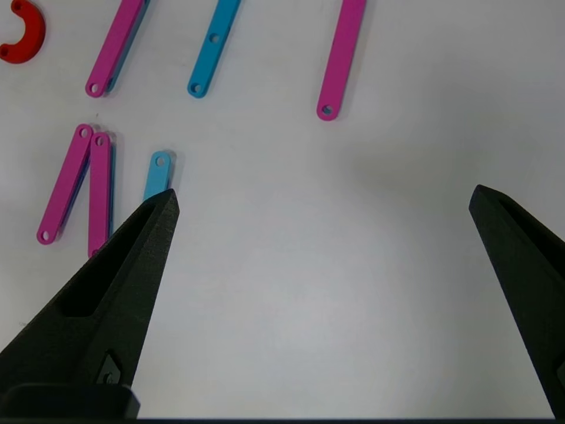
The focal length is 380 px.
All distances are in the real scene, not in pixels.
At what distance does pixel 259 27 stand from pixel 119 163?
191 mm

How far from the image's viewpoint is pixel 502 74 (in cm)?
31.8

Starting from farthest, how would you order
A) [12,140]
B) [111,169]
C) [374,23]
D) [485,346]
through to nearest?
[12,140] > [111,169] > [374,23] > [485,346]

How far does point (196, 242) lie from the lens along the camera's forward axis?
0.369m

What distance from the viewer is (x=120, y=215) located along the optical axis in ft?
1.273

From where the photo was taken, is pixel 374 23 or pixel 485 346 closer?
pixel 485 346

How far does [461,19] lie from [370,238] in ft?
0.676

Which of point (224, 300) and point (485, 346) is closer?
point (485, 346)

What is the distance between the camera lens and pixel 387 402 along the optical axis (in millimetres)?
324

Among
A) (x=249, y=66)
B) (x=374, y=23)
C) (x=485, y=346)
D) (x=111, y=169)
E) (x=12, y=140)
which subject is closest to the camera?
(x=485, y=346)

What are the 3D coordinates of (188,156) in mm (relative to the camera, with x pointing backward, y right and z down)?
(-374, -91, -54)

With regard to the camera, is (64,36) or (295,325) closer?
(295,325)

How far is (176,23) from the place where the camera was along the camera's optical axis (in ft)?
1.257

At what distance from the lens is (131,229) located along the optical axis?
0.374ft

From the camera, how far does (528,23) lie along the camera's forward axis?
1.036 feet

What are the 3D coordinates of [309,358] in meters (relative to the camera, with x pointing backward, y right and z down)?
(-0.341, 0.024, 0.132)

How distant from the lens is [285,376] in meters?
0.345

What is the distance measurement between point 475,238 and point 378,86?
15.6 centimetres

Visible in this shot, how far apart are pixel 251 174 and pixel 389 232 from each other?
0.446ft

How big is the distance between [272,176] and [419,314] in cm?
17.7

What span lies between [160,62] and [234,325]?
0.266m

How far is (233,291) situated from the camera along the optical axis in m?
0.358

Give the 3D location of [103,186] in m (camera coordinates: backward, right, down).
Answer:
(-0.381, -0.175, -0.025)
